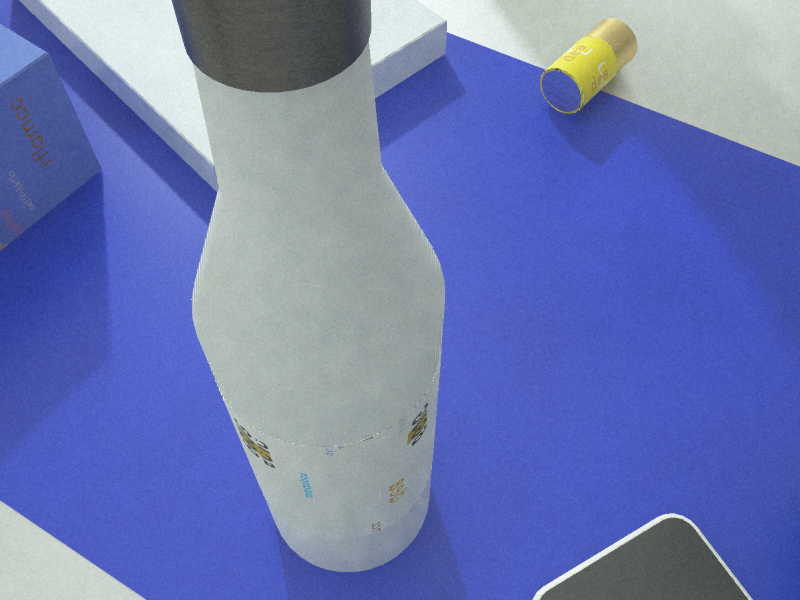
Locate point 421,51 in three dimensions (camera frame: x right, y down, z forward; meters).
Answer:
(0.011, -0.129, 0.426)

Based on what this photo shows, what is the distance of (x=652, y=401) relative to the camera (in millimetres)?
330

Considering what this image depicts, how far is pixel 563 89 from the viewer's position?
1.333 feet

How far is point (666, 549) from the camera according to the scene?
0.950 feet

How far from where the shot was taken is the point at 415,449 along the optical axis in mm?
227

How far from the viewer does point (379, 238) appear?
161 millimetres

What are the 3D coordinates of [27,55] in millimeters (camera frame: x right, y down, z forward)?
(-153, -101, 337)

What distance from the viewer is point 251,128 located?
13.0 cm

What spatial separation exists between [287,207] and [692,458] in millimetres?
232

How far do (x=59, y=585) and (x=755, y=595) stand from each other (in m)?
0.247

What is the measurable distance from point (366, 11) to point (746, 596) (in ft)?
0.813

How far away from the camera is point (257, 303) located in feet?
0.536

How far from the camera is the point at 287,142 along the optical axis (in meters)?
0.132

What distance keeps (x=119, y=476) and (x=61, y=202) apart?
0.478 feet

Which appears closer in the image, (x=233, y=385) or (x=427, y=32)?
(x=233, y=385)

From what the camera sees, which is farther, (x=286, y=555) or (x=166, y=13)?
(x=166, y=13)

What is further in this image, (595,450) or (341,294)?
(595,450)
